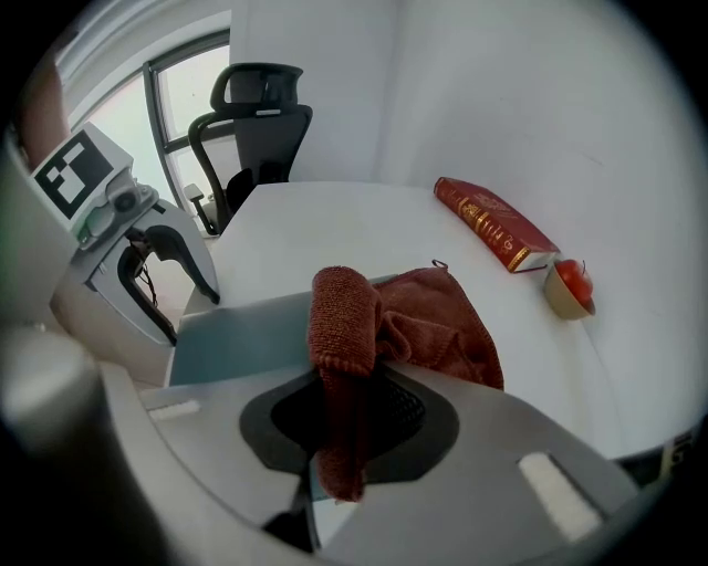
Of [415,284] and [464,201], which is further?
[464,201]

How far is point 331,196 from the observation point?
0.314m

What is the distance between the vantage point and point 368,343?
0.282ft

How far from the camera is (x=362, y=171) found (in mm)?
1219

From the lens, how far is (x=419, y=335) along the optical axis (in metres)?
0.117

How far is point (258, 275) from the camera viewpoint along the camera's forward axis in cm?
17.1

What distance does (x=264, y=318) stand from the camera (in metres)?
0.137

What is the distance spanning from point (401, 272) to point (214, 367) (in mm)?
208

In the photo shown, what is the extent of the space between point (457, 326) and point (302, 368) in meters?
0.118

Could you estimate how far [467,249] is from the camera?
0.795 ft

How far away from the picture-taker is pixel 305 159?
1.118 m

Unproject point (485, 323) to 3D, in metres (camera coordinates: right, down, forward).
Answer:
(0.148, 0.051, 0.157)

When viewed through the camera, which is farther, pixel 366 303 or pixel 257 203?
pixel 257 203

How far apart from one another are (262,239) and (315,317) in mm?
177

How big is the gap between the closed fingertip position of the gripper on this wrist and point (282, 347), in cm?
5.2

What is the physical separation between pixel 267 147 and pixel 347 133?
0.644m

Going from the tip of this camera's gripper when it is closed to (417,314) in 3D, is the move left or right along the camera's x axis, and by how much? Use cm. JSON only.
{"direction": "right", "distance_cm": 5.8}

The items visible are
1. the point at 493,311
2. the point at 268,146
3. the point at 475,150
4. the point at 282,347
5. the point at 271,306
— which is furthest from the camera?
the point at 268,146

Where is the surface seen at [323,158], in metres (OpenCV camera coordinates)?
(-0.238, -0.932, 1.127)

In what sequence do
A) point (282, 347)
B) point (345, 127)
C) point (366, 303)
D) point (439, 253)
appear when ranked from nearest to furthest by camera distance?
point (366, 303) < point (282, 347) < point (439, 253) < point (345, 127)

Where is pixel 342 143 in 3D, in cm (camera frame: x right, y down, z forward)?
(-8.9, -101.9, 105.6)

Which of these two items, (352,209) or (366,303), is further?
(352,209)

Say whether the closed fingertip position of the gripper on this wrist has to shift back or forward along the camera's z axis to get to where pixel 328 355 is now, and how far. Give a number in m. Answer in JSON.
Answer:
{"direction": "back", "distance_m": 0.029}

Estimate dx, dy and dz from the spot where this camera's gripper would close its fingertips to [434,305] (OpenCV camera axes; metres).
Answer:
(0.074, -0.030, 0.024)

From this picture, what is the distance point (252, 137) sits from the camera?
0.689 metres

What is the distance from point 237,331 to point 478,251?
1.131ft

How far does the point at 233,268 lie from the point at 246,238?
5.9 cm
